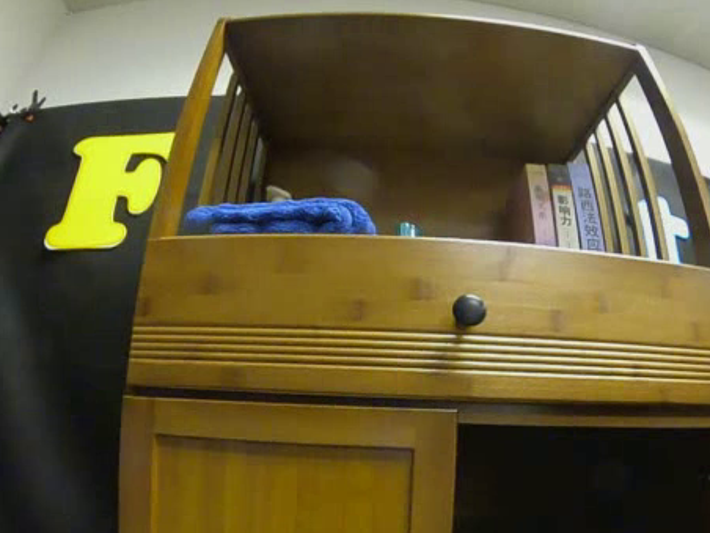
From the camera's viewpoint, the closer of the blue cloth at pixel (280, 217) and the wooden shoe cabinet at pixel (442, 315) is the wooden shoe cabinet.
Of the surface at (285, 214) and the surface at (481, 268), the shallower in depth is the surface at (481, 268).
The real-world distance between the wooden shoe cabinet at pixel (442, 315) and the surface at (434, 307) is approximately 0.4 inches.
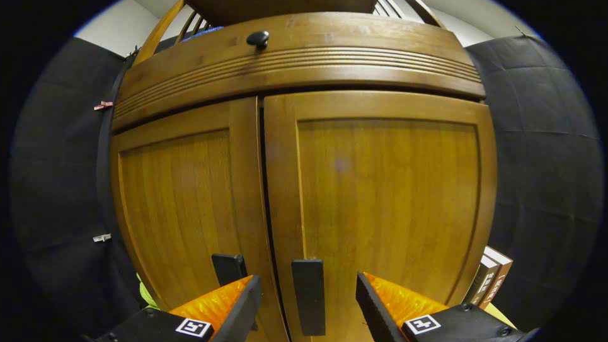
From the camera's viewpoint, the closer of the surface at (234, 63) and the surface at (456, 104) is the surface at (456, 104).
Of the surface at (252, 156) and the surface at (193, 314), the shallower in depth is the surface at (193, 314).
The real-world distance between the surface at (234, 63) and the flat rectangular handle at pixel (308, 296) is approximately 12.5 inches.
